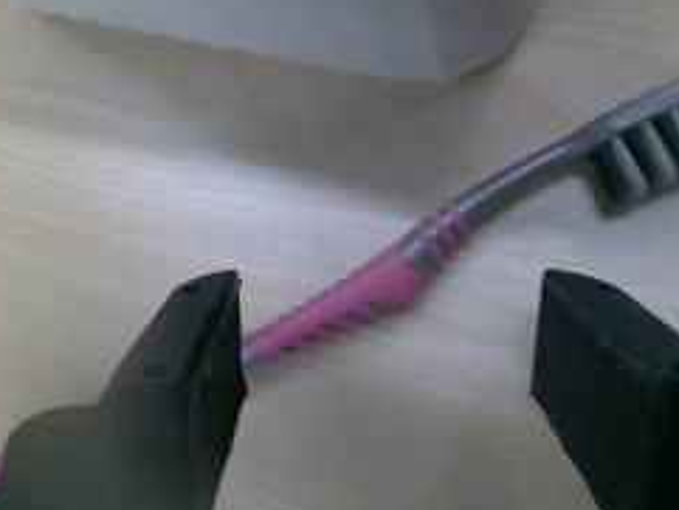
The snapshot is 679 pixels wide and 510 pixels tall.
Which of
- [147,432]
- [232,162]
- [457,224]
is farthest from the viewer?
[232,162]

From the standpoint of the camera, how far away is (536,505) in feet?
0.387

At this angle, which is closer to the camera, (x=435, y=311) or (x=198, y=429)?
(x=198, y=429)

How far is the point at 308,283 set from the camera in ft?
0.454

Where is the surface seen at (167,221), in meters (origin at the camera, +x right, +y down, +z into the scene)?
(-0.042, -0.008, 0.150)

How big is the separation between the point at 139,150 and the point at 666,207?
4.80 inches

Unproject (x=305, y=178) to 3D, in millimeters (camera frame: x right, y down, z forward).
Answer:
(-8, -18, 143)

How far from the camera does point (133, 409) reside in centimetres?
6.7

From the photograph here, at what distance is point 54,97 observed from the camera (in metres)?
0.166

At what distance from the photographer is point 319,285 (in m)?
0.137

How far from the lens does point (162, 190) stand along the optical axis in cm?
15.2

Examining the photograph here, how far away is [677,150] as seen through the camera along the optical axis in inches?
4.79

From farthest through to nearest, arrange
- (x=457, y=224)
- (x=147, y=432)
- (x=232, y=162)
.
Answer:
1. (x=232, y=162)
2. (x=457, y=224)
3. (x=147, y=432)

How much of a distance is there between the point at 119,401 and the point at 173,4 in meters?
0.098

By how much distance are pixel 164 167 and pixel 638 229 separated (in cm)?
10.9

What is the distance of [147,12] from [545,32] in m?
0.091

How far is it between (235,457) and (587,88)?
4.36 inches

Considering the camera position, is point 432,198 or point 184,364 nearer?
point 184,364

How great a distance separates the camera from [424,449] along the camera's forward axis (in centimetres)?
12.6

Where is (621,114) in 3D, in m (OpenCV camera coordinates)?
(0.056, -0.028, 0.122)

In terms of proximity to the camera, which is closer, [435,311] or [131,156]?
[435,311]

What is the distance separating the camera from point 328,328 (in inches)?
5.29

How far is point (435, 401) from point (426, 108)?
6.5cm
